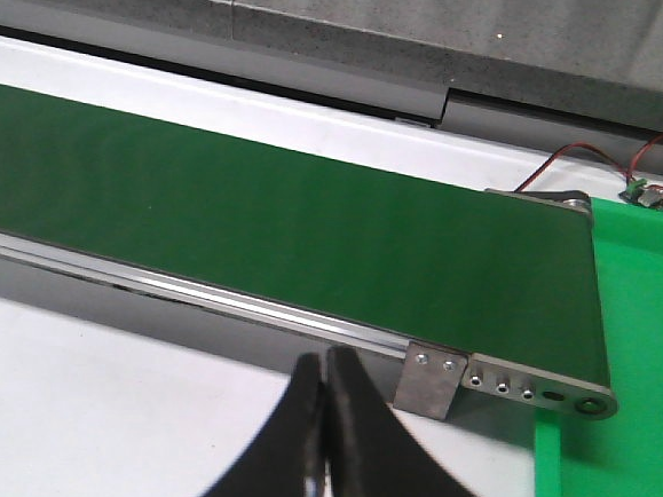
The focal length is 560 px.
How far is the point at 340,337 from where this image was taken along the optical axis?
1.076ft

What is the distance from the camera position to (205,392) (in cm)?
35.7

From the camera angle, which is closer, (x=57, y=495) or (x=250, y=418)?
(x=57, y=495)

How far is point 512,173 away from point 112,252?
378 mm

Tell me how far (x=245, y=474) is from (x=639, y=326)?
425mm

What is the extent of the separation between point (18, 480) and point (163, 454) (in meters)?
0.076

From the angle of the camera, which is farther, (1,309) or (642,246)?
(642,246)

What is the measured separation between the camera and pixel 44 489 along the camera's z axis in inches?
12.12

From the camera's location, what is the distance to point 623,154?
0.562 meters

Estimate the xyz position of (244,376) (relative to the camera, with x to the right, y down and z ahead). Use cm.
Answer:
(-5.7, 8.3, 36.8)

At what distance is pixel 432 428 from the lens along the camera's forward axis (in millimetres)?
356

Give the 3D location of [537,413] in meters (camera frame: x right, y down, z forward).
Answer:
(0.119, 0.096, 0.333)

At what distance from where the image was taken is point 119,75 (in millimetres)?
604

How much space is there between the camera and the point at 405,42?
20.55 inches

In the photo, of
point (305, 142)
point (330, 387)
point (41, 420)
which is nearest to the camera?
point (330, 387)

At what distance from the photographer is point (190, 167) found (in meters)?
0.401

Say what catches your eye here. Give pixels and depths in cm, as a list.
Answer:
- bracket (431, 383): 33.4 cm
- belt (246, 220): 37.0 cm
- green tray (634, 359): 40.2 cm

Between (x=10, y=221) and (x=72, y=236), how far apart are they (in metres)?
0.041
